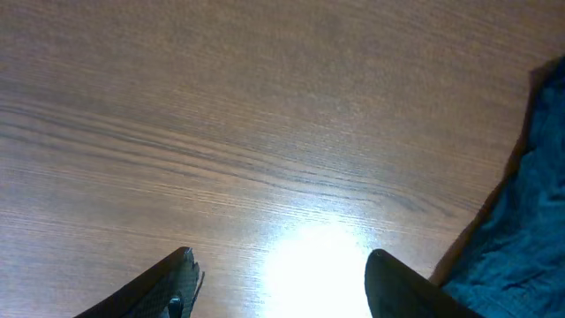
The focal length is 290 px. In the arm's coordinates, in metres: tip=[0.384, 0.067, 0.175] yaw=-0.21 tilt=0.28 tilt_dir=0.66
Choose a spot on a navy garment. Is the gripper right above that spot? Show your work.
Navy garment: pixel (507, 277)
Going straight down, the gripper lands at: (245, 154)
Error right in the picture ≈ 0.306 m
Error up in the picture ≈ -0.156 m
Picture right, in the arm's axes = (cos(yaw), sin(yaw)) = (cos(-0.21), sin(-0.21)) = (0.978, -0.208)
Picture up, in the arm's axes = (-sin(yaw), cos(yaw)) = (0.208, 0.978)
Move = error right × picture right + error up × picture up = 0.306 × (0.978, -0.208) + (-0.156) × (0.208, 0.978) = (0.267, -0.216) m
New position = tip + move = (0.384, 0.067) + (0.267, -0.216) = (0.651, -0.149) m
Length of the move = √(0.267² + (-0.216)²) = 0.343 m
Lined up (within 0.02 m)? 0.343 ≥ 0.02, so no
